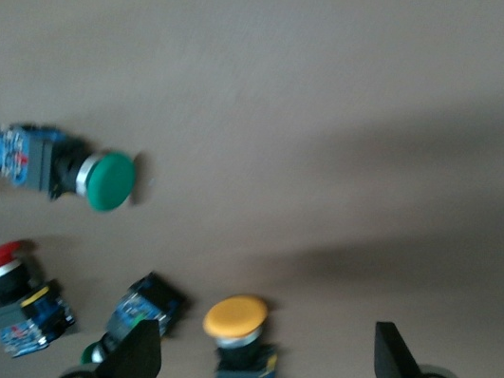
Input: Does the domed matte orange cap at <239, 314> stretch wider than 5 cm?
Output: No
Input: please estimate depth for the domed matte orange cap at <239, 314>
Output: 23.6 cm
